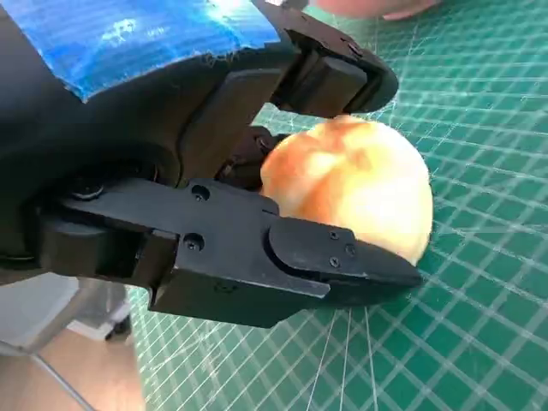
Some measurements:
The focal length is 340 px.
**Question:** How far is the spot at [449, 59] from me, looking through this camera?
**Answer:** 0.173 m.

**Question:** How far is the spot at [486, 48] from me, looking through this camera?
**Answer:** 0.161 m.

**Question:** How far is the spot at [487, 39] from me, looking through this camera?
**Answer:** 0.165 m.

